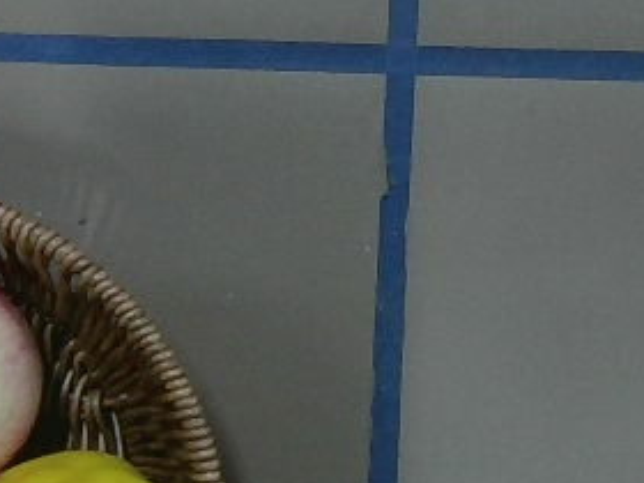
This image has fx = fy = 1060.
Pixel (54, 118) and pixel (116, 474): which is further from the camera?
pixel (54, 118)
From this vantage point, how far off is pixel (357, 263), in millimetres?
366
At what distance from the camera does pixel (511, 47) appear, in millimetres?
352
What's the z-distance of pixel (277, 219) from the camera, in millimetres?
370
Estimate the distance between the camera and pixel (175, 33). In millimetres, please.
374
